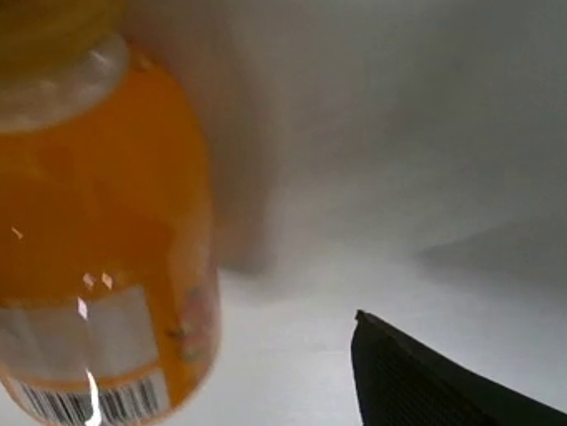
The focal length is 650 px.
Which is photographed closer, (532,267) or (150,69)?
(150,69)

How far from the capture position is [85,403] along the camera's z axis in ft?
0.41

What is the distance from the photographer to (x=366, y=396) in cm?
14.0

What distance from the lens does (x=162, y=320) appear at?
12.2 cm

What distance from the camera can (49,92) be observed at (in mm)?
100

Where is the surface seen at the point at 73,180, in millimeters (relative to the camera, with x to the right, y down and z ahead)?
(-34, -5, 103)

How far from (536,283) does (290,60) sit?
7.8cm

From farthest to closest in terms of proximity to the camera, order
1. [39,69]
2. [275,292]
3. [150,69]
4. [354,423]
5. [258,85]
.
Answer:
1. [354,423]
2. [275,292]
3. [258,85]
4. [150,69]
5. [39,69]

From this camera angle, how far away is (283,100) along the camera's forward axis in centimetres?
14.3

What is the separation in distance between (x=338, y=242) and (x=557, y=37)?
0.07m

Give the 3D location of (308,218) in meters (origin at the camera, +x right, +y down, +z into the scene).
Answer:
(0.006, 0.002, 0.167)

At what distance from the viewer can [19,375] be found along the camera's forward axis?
12.2 centimetres

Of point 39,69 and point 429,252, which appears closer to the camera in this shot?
point 39,69

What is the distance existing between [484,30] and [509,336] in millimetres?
87

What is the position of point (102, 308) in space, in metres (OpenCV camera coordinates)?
(-0.032, 0.017, 0.112)

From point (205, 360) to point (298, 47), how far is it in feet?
0.23

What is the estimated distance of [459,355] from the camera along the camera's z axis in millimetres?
187

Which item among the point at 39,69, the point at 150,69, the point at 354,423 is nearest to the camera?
the point at 39,69

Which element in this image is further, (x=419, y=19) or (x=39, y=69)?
(x=419, y=19)

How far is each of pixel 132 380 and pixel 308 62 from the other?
73mm

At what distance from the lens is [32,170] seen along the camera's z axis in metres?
0.10

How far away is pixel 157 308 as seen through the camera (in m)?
0.12

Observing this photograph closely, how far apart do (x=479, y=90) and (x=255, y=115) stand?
0.05 meters
